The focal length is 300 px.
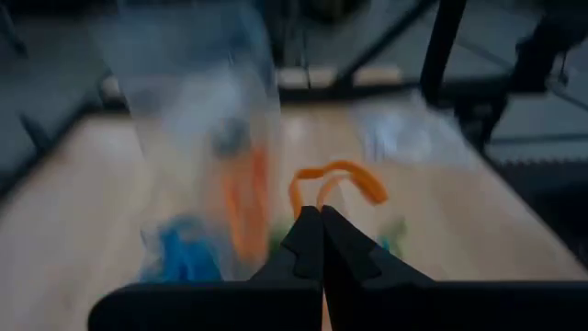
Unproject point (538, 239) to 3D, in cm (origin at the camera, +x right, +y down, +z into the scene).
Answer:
(29.6, 8.7, 35.8)

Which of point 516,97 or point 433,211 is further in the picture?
point 516,97

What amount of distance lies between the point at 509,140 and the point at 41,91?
3.442m

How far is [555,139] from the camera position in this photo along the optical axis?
180.6 cm

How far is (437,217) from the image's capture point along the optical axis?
386mm

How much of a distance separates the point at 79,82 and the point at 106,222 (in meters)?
2.814

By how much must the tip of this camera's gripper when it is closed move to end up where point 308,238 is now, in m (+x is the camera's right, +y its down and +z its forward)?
(-0.007, 0.000, -0.031)

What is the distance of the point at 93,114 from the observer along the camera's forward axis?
0.602m

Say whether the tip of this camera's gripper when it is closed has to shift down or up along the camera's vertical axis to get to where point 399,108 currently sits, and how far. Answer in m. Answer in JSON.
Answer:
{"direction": "up", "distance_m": 0.138}

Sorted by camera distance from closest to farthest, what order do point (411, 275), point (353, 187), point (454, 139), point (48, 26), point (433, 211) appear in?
point (411, 275) < point (433, 211) < point (353, 187) < point (454, 139) < point (48, 26)

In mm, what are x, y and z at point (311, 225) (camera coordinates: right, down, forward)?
(5, 17, 88)

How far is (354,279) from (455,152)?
1.626 ft

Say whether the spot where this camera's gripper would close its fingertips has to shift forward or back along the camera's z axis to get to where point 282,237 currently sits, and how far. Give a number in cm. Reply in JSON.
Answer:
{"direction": "forward", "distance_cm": 25.1}

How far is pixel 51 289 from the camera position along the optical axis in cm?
31.2

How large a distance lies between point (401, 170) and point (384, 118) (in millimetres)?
150

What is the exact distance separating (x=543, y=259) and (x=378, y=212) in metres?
0.188

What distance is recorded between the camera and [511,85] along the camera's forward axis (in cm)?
66.2

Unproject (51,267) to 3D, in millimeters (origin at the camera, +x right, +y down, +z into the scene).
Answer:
(-276, 112, 333)

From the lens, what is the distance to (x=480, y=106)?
0.660 metres

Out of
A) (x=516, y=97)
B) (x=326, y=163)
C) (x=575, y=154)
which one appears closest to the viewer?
(x=326, y=163)

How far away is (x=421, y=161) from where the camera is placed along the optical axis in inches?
18.61

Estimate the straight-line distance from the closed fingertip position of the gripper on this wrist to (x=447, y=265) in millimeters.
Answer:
288

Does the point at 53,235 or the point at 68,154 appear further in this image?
the point at 68,154

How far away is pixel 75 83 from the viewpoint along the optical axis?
2519 mm

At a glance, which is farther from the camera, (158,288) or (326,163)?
(326,163)

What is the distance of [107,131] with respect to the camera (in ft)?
1.845

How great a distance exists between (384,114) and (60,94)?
8.984ft
